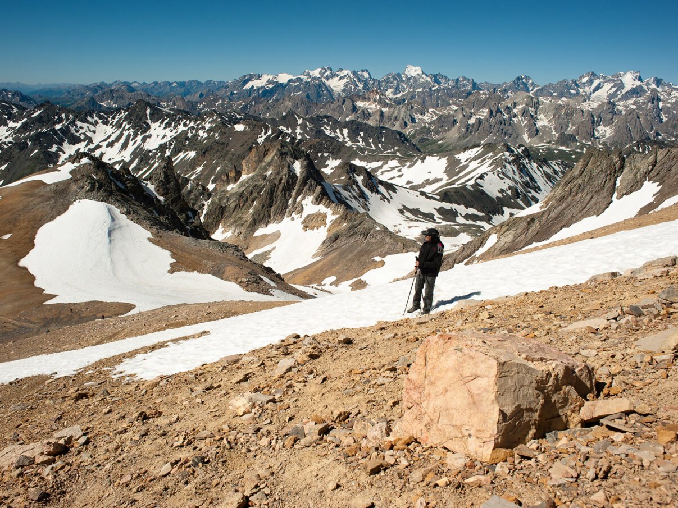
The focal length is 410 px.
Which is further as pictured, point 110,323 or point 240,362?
point 110,323

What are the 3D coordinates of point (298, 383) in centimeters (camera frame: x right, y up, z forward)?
(-88, -281, 898)

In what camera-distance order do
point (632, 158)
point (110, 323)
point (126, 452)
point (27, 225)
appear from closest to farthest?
point (126, 452)
point (110, 323)
point (27, 225)
point (632, 158)

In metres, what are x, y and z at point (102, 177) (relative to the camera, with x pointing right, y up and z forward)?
(-39.34, 12.67, 67.96)

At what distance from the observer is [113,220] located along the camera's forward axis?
173ft

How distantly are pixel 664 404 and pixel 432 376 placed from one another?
9.45 ft

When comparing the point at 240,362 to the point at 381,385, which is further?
the point at 240,362

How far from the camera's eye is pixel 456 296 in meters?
15.4

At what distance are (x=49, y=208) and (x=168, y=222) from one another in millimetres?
20568

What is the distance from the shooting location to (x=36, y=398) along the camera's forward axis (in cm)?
1119

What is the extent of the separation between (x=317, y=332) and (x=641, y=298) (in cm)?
903

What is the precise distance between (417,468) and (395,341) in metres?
5.48

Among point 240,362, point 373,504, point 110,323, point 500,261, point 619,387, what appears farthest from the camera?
point 110,323

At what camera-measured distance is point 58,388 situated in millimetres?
11972

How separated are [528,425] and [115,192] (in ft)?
235

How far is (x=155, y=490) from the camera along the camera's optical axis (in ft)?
20.0

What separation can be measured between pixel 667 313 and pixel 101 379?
14215 mm

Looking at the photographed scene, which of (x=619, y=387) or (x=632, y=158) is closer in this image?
(x=619, y=387)

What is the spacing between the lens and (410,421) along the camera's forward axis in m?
6.09

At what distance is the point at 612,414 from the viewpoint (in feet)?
17.6

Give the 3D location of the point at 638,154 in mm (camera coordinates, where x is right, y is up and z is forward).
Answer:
(49207, 16294, 69343)

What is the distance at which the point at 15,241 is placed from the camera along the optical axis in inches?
1829

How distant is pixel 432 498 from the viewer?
4.80 metres
